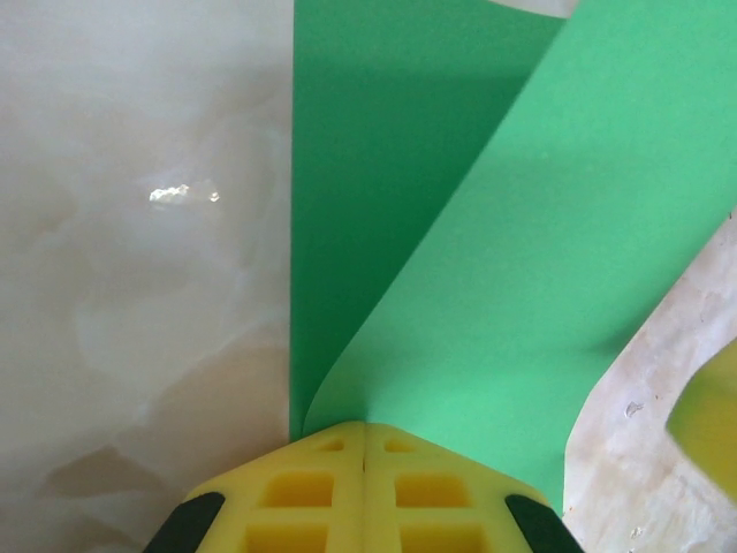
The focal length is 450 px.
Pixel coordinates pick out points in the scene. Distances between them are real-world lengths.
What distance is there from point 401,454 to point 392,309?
29 mm

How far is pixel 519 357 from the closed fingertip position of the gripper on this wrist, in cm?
5.2

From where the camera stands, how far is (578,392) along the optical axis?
0.144 metres

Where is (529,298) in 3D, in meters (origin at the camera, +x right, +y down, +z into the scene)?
(0.044, 0.005, 0.118)

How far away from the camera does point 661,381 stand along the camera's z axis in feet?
0.595

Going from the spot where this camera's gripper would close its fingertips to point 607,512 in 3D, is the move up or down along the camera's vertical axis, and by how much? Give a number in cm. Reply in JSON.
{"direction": "down", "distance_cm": 5.6}

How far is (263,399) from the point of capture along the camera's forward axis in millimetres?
79

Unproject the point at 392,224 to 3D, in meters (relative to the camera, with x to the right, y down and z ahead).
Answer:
(0.006, -0.011, 0.089)

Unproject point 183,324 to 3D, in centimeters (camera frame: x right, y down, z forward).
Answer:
(-2.7, 0.7, 6.9)

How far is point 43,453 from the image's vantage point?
6.2 cm

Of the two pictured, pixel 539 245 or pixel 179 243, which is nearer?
pixel 179 243

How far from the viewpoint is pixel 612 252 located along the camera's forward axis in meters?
0.138

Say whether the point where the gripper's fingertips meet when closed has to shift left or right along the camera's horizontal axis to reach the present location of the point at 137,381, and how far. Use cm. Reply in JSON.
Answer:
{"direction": "left", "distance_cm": 3.4}

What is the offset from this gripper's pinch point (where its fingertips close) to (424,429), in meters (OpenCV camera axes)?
(0.014, 0.000, 0.011)

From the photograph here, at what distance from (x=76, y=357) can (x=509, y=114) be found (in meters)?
0.095

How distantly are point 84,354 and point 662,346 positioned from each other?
193mm

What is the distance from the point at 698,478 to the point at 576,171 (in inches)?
8.39

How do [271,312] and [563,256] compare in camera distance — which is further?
[563,256]

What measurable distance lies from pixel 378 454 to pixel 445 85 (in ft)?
0.231

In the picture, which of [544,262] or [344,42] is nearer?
[344,42]

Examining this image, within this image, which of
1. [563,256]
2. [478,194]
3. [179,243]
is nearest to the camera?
[179,243]

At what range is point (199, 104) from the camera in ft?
0.211

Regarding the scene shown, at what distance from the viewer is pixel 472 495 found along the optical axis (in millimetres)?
64

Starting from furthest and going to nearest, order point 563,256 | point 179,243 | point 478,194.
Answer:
point 563,256
point 478,194
point 179,243

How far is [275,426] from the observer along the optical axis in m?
0.082

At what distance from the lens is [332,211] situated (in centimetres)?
8.0

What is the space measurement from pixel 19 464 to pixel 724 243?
24.5 cm
